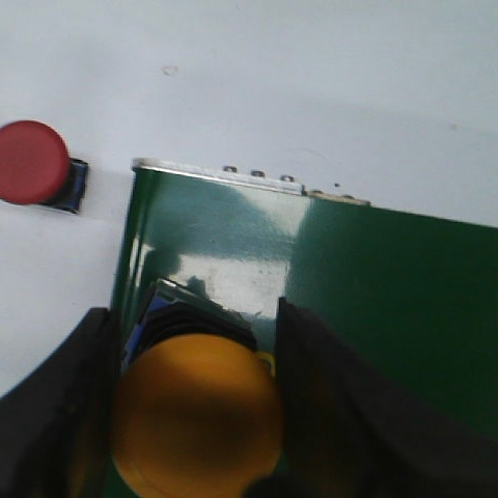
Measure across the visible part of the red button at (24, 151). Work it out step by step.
Physical size ≈ 3.7 cm
Edges: (24, 120), (24, 203)
Size in the image = 203 - 120 = 83 px
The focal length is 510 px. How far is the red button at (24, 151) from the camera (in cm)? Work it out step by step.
Distance = focal length · physical size / size in the image = 510 · 3.7 / 83 = 22.7 cm
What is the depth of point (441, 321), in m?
0.24
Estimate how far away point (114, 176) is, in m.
0.30
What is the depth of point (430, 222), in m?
0.24
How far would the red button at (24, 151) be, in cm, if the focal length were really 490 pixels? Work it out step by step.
Distance = focal length · physical size / size in the image = 490 · 3.7 / 83 = 21.8 cm
